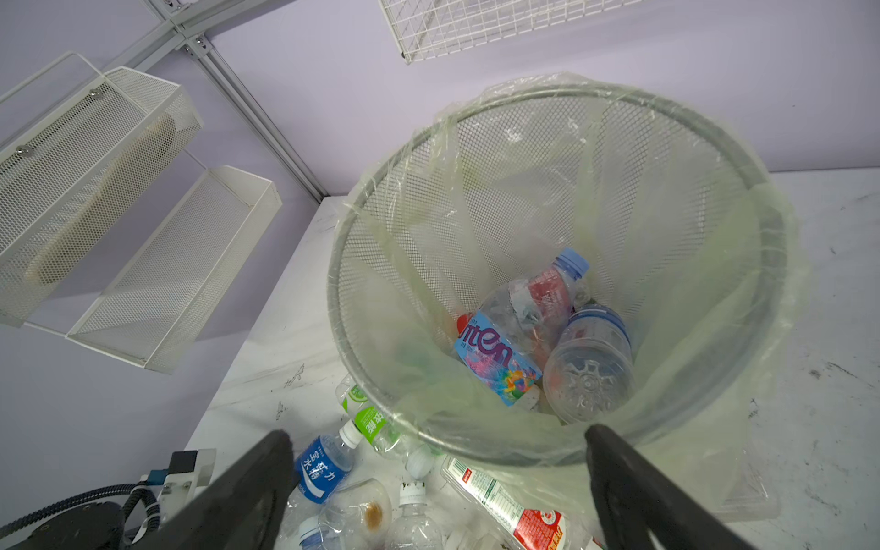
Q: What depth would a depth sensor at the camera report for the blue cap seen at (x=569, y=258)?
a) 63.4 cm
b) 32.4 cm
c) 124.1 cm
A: b
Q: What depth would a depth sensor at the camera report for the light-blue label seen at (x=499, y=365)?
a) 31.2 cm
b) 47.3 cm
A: a
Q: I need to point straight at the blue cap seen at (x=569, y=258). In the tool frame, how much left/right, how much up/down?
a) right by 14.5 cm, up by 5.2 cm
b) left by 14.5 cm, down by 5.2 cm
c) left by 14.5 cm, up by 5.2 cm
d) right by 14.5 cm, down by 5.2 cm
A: d
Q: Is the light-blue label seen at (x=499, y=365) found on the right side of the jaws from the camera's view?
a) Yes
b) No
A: a
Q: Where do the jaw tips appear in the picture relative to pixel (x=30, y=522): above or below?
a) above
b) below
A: a
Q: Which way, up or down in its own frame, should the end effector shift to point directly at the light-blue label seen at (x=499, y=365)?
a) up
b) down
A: b
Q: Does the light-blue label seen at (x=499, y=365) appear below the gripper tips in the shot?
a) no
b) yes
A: a
